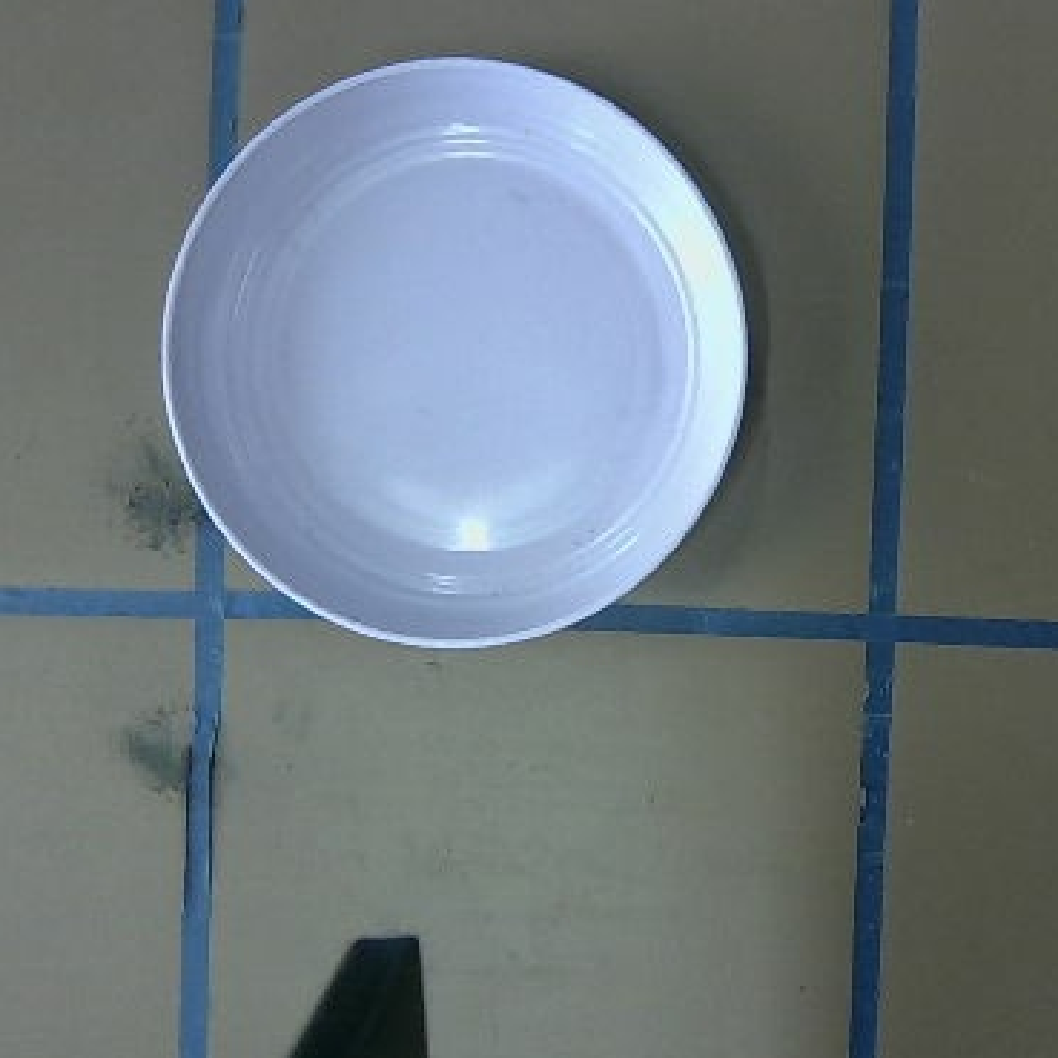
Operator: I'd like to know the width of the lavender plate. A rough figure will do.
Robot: 20 cm
